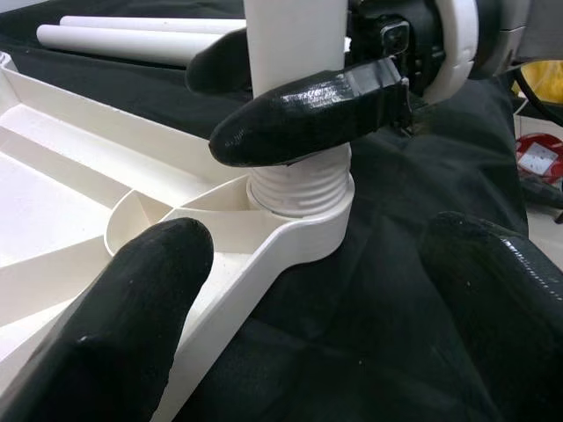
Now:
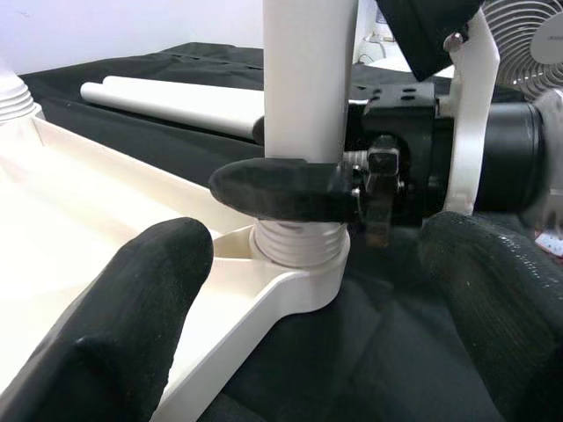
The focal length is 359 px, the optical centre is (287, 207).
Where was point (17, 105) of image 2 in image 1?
out of view
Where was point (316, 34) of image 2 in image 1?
out of view
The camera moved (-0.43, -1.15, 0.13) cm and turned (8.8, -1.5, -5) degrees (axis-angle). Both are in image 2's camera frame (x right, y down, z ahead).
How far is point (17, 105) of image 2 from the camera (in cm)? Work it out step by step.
Same point in image 1: out of view, so can't triangulate
Estimated depth ≈ 28.7 cm
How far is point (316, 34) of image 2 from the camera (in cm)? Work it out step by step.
Same point in image 1: out of view, so can't triangulate
Estimated depth ≈ 13.0 cm
